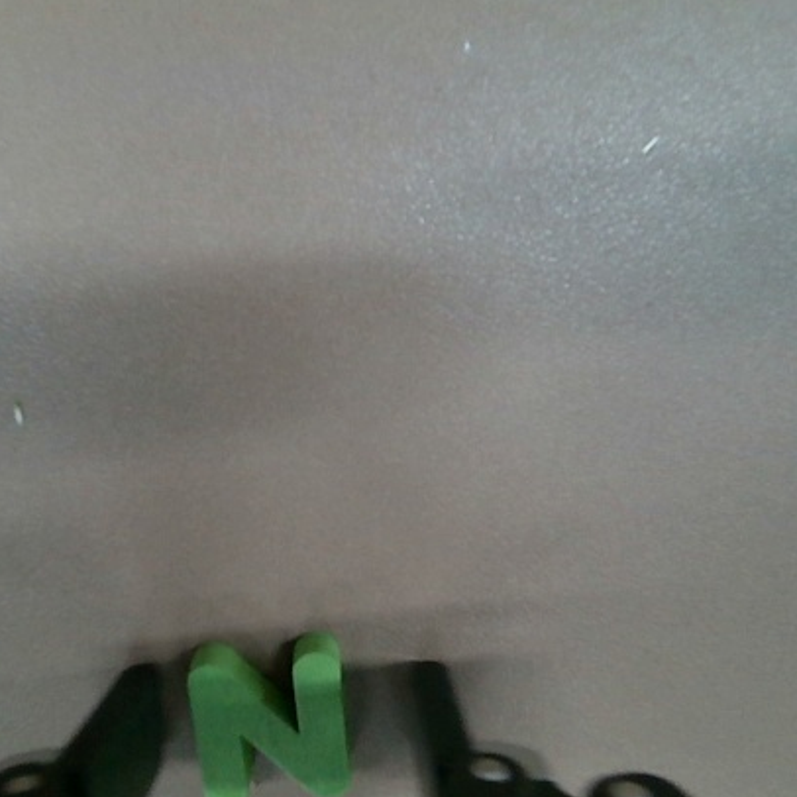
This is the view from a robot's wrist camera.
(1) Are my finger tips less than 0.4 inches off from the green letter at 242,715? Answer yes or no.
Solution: No.
